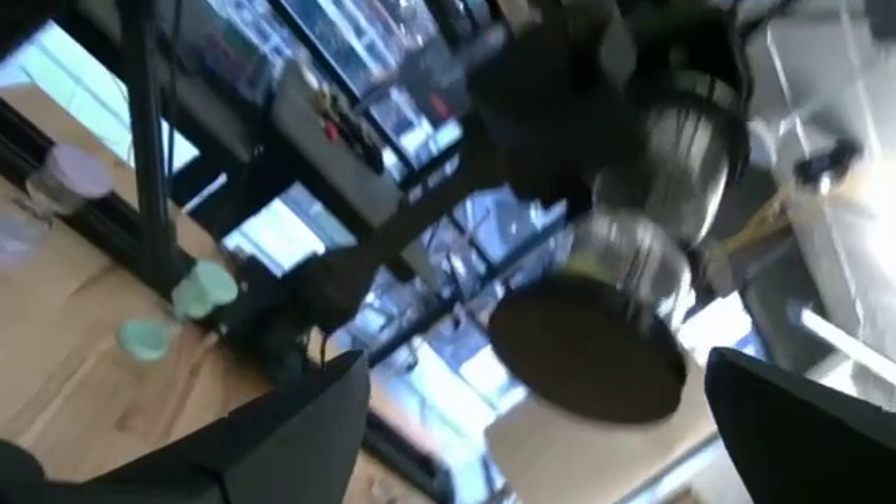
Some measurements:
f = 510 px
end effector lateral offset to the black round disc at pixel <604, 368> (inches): right: 0.4
